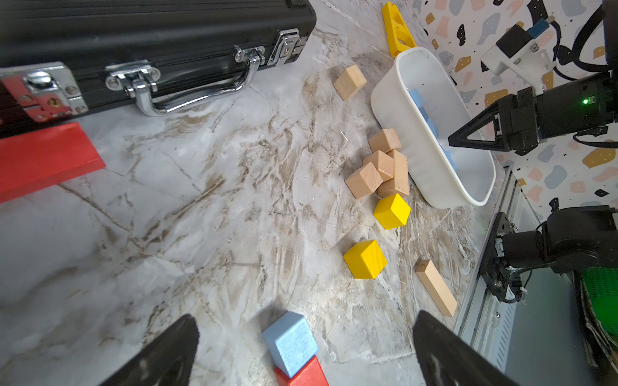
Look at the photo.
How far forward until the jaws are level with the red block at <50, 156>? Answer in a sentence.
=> For the fingertips to be even with the red block at <50, 156>, the arm must advance 7.4 centimetres.
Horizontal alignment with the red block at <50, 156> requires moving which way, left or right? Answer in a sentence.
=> From the hand's current position, the red block at <50, 156> is to the left.
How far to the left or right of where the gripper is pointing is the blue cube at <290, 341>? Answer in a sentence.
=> Laterally, the blue cube at <290, 341> lies away from the gripper tips by 1.2 centimetres to the left.
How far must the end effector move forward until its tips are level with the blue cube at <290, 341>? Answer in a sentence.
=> The gripper's remaining advance to be level with the blue cube at <290, 341> is 4.2 centimetres.
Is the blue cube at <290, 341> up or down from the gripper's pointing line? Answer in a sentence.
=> To aim directly at the blue cube at <290, 341>, the end effector must shift, in its own frame, down.
